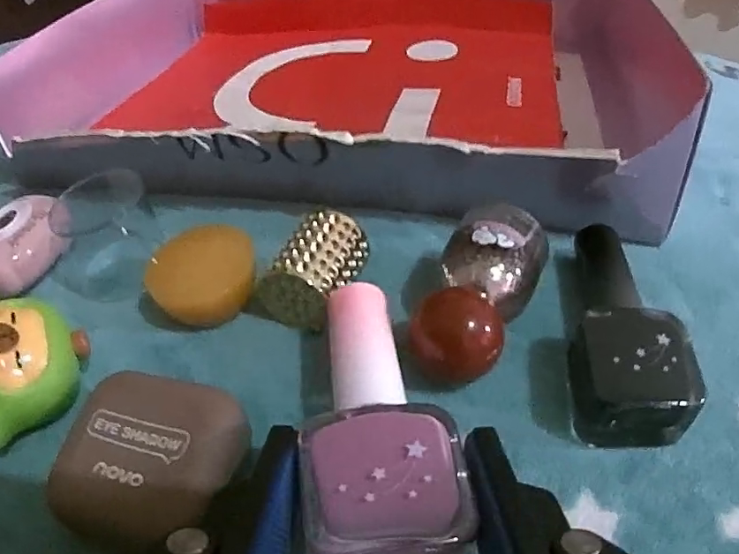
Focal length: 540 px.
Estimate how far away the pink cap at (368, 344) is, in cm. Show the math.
Actual size ≈ 1.6 cm
Endpoints: (328, 349), (394, 341)
Apparent size = √((394 - 328)² + (349 - 341)²) = 66 px
Distance from the camera = focal length · actual size / apparent size = 540 · 1.6 / 66 = 13.1 cm
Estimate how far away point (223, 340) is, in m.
0.165
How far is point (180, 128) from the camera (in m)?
0.262
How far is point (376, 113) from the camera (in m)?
0.260
